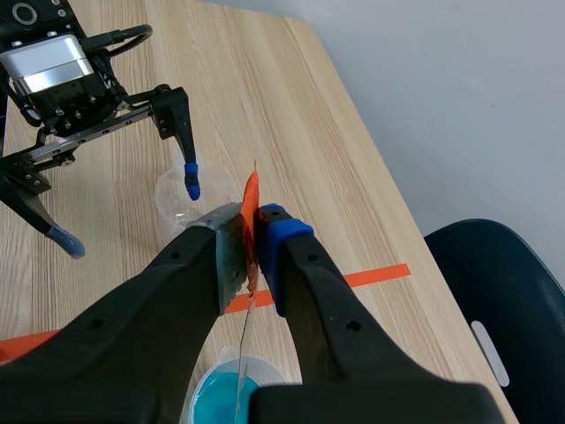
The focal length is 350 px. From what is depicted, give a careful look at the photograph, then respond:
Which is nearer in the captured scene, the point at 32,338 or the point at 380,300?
the point at 32,338

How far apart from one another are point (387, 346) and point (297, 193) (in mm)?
502

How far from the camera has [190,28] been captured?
68.4 centimetres

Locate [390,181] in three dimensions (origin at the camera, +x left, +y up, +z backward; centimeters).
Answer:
(-19.5, 5.4, -65.5)

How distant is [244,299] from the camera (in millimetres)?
440

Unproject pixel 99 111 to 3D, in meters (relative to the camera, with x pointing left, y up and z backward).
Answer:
(0.147, 0.077, -0.266)

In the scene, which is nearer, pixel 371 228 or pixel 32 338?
pixel 32 338

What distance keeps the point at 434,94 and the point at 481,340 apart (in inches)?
23.83

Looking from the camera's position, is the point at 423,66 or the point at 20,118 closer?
the point at 20,118

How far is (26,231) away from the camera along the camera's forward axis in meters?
0.392

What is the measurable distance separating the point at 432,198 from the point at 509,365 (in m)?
0.674

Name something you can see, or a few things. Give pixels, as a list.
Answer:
- blue beaker (231, 392)
- strip (245, 331)

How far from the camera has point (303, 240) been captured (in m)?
0.099

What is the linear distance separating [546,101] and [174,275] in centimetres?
101.9

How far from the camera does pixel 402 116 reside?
964 mm

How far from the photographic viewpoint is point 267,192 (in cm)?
54.2

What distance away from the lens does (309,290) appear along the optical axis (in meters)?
0.078

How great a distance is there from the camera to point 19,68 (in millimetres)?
195
